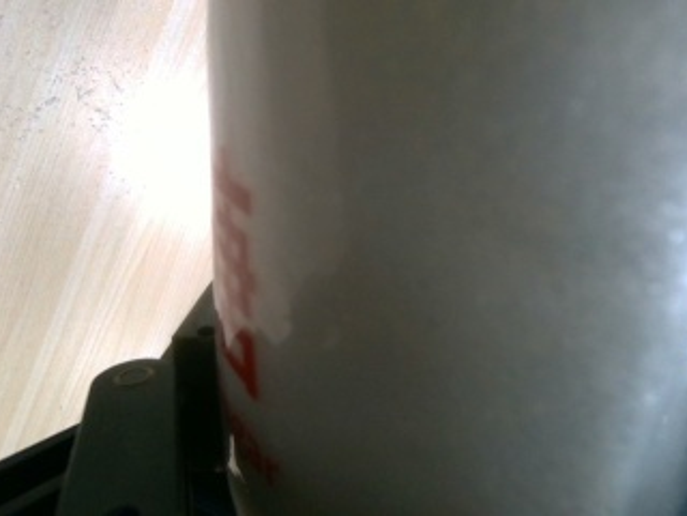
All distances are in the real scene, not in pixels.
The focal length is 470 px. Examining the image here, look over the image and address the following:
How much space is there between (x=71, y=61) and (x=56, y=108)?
0.064 feet

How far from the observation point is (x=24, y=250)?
195 mm

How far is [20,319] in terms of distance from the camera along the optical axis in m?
0.208

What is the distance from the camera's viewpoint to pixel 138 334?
0.320 meters

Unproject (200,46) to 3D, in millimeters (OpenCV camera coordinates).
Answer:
(-82, -122, 267)

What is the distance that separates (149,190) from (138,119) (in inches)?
1.82

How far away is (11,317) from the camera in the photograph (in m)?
0.203

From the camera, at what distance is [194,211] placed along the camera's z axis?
33.7 cm

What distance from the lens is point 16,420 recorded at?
23.0 cm

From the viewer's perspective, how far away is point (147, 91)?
234 mm

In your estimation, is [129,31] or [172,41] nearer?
[129,31]

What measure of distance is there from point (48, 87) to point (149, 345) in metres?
0.214

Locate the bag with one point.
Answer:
(488, 259)

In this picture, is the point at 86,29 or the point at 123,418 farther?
the point at 86,29

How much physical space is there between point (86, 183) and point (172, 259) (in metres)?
0.118

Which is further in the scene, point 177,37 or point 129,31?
point 177,37

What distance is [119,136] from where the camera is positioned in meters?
0.226

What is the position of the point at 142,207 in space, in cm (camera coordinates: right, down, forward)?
(-11.6, -2.9, 26.9)
